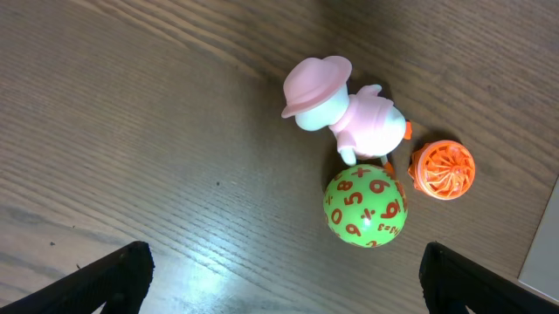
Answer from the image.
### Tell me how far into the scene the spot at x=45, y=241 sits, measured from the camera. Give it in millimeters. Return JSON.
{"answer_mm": 251}

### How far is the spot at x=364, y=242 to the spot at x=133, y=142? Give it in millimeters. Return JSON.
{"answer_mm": 214}

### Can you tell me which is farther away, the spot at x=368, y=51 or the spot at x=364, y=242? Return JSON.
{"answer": "spot at x=368, y=51"}

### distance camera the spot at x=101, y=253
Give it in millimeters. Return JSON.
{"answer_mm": 254}

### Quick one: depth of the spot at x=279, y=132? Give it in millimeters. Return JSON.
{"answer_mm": 261}

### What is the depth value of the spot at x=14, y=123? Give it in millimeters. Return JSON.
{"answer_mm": 248}

